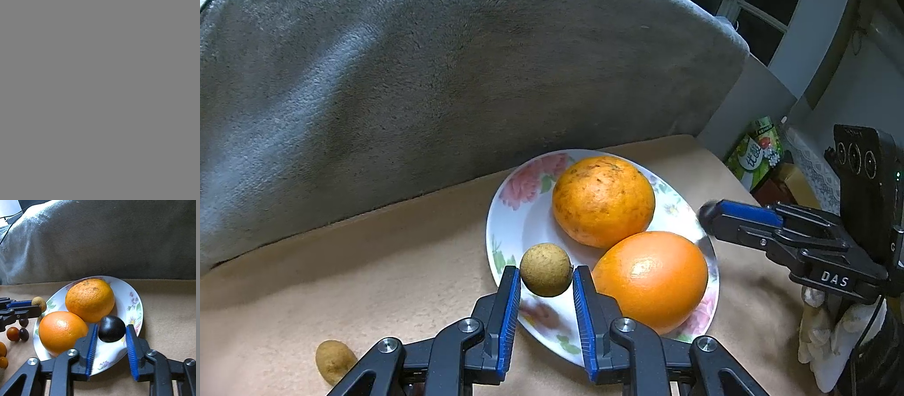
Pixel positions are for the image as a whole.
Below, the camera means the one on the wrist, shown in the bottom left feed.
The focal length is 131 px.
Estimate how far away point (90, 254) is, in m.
0.216
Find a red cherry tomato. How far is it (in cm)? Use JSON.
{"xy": [12, 333], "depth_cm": 20.9}
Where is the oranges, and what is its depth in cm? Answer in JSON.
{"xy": [62, 331], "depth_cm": 13.4}
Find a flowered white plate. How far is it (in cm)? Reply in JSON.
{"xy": [134, 300], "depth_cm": 18.6}
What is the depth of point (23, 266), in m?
0.264
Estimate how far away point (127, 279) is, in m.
0.236
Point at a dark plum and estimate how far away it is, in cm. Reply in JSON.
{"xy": [111, 328], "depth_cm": 11.4}
